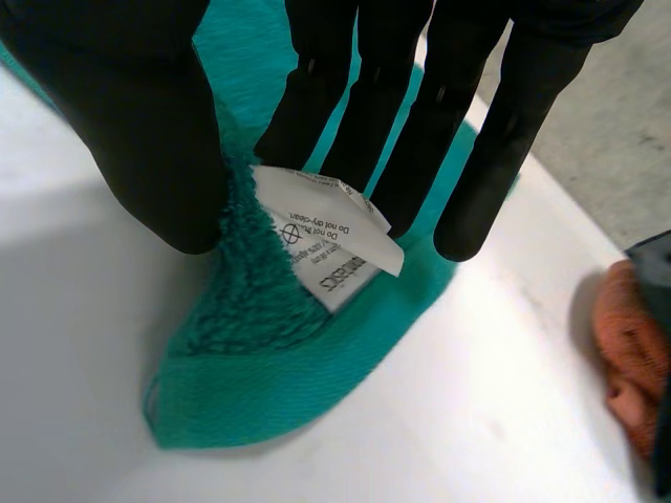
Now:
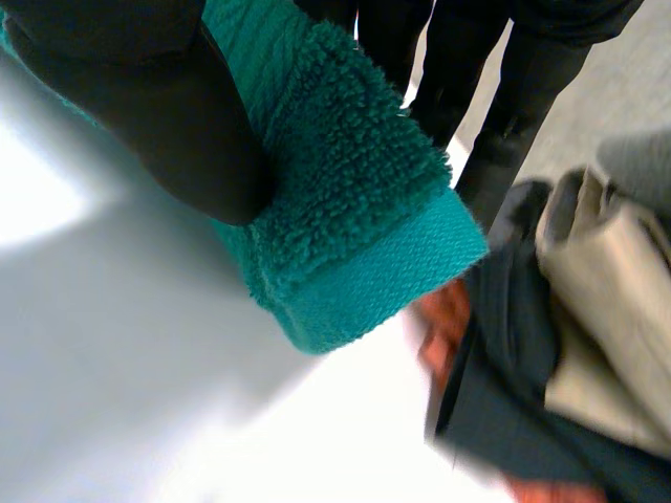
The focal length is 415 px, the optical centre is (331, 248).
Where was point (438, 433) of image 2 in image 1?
[662, 495]
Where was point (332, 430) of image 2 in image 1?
[557, 476]
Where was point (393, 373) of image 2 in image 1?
[589, 422]
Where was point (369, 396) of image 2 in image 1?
[576, 444]
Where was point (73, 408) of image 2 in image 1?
[363, 423]
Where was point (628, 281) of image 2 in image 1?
out of view
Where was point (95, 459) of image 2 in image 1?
[390, 476]
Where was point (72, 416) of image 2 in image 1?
[365, 431]
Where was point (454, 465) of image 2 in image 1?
out of view
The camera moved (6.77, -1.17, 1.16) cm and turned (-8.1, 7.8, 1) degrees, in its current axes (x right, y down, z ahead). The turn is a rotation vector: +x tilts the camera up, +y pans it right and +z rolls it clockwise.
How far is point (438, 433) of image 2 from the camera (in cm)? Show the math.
In image 1: (662, 495)
Lens distortion: small
Without the rotation = (662, 495) rotated by (8.1, -7.8, -1) degrees = (564, 400)
Parallax in x = 564 - 438 = 126 px
Pixels from centre = 564 - 331 = 233 px
Depth = (focal length · move right - pixels from centre · move ahead) / parallax = (415 · 6.77 - 233 · 1.16) / 126 = (2809.55 - 270.28) / 126 = 2539.27 / 126 = 20.2 cm
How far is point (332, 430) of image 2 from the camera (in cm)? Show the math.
In image 1: (557, 476)
Lens distortion: small
Without the rotation = (557, 476) rotated by (8.1, -7.8, -1) degrees = (480, 391)
Parallax in x = 480 - 332 = 148 px
Pixels from centre = 480 - 331 = 149 px
Depth = (focal length · move right - pixels from centre · move ahead) / parallax = (415 · 6.77 - 149 · 1.16) / 148 = (2809.55 - 172.84) / 148 = 2636.71 / 148 = 17.8 cm
